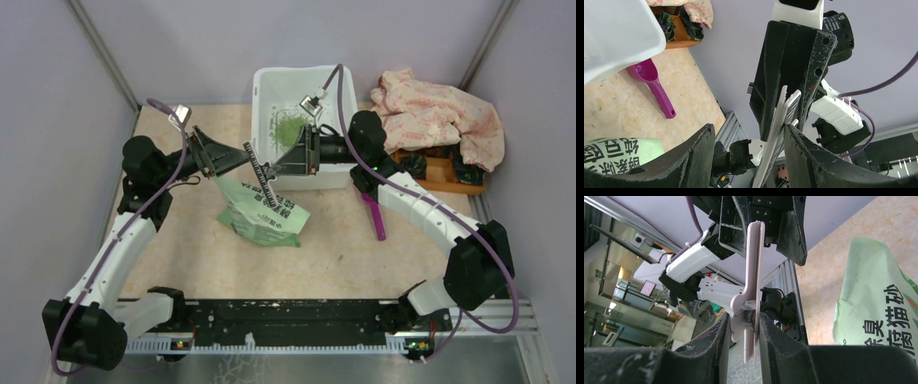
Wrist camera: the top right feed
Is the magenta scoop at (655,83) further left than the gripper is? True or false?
true
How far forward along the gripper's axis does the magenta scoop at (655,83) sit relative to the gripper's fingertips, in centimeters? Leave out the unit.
29.0
